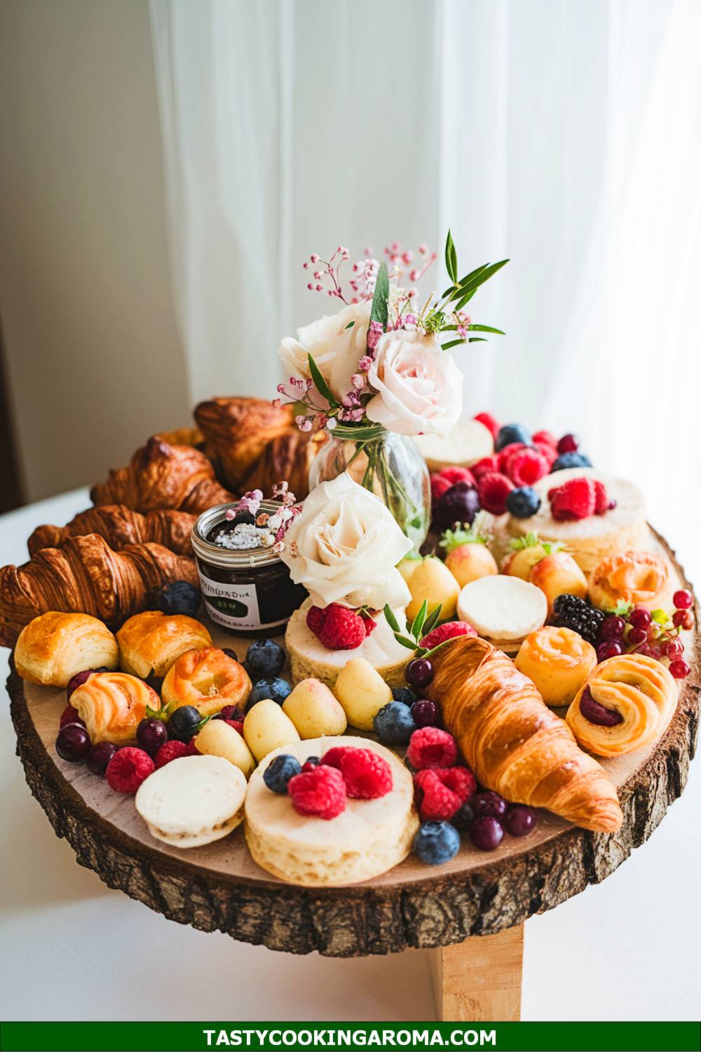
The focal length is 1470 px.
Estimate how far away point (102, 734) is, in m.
0.637
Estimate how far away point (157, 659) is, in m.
0.672
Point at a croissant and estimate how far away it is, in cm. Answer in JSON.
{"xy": [517, 738], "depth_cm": 59.6}
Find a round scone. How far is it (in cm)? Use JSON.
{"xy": [336, 837], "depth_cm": 57.5}
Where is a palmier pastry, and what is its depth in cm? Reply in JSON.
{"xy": [623, 705], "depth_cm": 61.4}
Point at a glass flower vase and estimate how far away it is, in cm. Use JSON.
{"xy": [380, 473], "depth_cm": 71.4}
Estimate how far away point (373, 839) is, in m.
0.576
